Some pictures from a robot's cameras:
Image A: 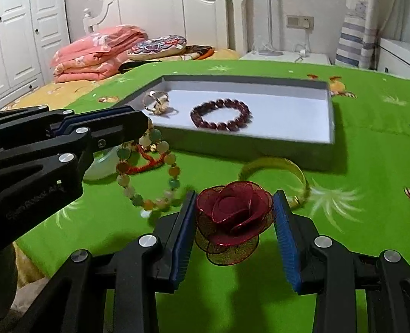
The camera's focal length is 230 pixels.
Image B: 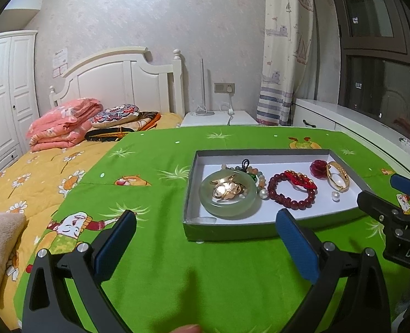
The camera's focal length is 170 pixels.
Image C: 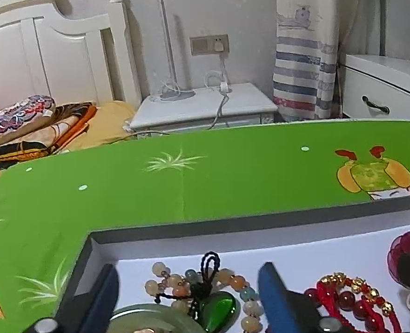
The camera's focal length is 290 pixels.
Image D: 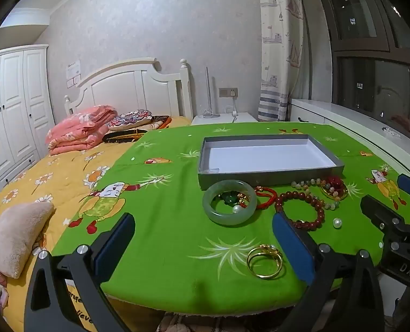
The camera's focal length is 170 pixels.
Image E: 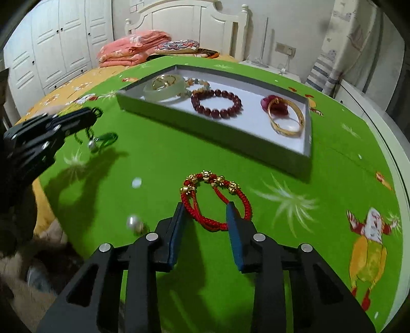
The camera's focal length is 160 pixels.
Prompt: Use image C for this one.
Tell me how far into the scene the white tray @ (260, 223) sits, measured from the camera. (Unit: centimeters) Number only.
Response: 19.5

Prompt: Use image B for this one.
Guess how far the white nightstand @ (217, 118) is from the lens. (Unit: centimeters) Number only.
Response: 119.2

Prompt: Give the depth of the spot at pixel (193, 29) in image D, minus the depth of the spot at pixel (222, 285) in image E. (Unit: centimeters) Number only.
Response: 104.6

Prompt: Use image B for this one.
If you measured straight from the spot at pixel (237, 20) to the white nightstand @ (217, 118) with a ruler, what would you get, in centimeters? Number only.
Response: 89.7

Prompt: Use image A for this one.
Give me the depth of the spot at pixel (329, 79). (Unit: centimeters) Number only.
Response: 38.8

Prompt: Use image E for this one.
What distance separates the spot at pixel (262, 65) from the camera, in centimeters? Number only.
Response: 102.6

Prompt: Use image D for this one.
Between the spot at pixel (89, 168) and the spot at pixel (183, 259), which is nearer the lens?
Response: spot at pixel (183, 259)

